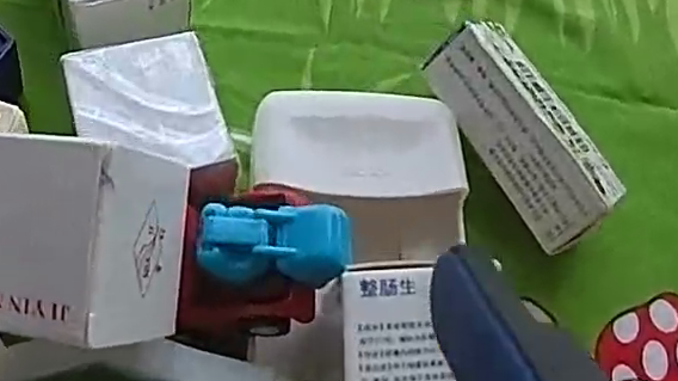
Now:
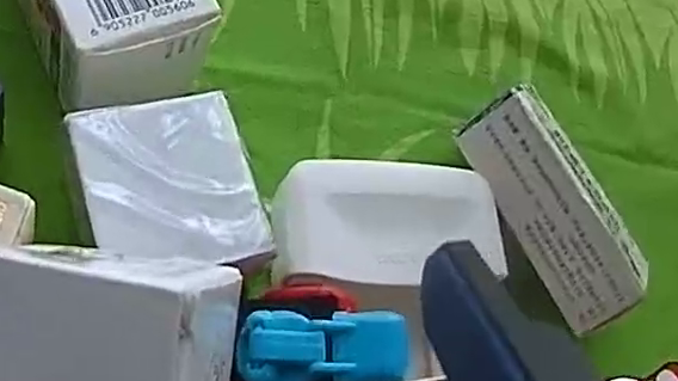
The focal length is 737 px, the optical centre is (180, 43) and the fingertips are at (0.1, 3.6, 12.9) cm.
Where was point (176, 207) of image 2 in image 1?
[149, 123]
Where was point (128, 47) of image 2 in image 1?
out of view
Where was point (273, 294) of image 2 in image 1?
[237, 199]
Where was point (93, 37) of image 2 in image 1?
out of view
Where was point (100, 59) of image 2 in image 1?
[90, 9]
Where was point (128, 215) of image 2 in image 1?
[108, 130]
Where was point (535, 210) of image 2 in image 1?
[497, 133]
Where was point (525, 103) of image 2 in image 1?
[479, 34]
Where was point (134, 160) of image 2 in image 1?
[115, 87]
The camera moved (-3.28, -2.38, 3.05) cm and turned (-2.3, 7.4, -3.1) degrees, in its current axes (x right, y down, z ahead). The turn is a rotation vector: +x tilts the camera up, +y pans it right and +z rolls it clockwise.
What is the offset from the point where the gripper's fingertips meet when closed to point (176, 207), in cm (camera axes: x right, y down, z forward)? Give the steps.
Same point in image 1: (149, 123)
Lens distortion: small
Without the rotation = (149, 123) rotated by (2.3, -7.4, 3.1) degrees = (49, 90)
Shift in x = 49 - 176 = -127 px
Pixels from centre = 49 - 180 = -131 px
Depth = (focal length · move right - pixels from centre · move ahead) / shift = (737 · (-3.28) - (-131) · 3.05) / (-127) = (-2417.36 - (-399.55)) / (-127) = -2017.81 / (-127) = 15.9 cm
Right of the camera = (x - centre x) · depth / focal length = (176 - 180) · 15.9 / 737 = -0.1 cm
Down from the camera = (y - centre y) · depth / focal length = (207 - 43) · 15.9 / 737 = 3.5 cm
From the fingertips = (right, down, depth) - fingertips = (-0.1, 3.5, 15.9) - (0.1, 3.6, 12.9) = (-0.2, -0.1, 3.0) cm
Would the fingertips close on that exact spot? no
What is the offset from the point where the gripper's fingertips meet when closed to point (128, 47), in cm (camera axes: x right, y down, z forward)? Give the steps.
Same point in image 1: out of view, so can't triangulate
Depth ≈ 17.5 cm
Right of the camera = (x - centre x) · depth / focal length = (128 - 180) · 17.5 / 737 = -1.2 cm
Down from the camera = (y - centre y) · depth / focal length = (47 - 43) · 17.5 / 737 = 0.1 cm
From the fingertips = (right, down, depth) - fingertips = (-1.2, 0.1, 17.5) - (0.1, 3.6, 12.9) = (-1.3, -3.5, 4.6) cm
Would the fingertips close on that exact spot? no
